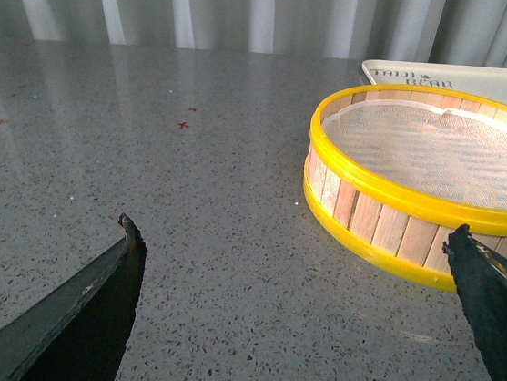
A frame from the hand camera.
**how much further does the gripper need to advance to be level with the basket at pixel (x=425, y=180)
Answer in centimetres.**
18.2 centimetres.

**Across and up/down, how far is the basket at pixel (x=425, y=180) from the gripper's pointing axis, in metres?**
Right 0.130 metres; down 0.093 metres.

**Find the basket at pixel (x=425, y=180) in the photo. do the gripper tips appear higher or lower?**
Lower.

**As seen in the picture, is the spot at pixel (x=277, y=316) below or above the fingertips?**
Below.

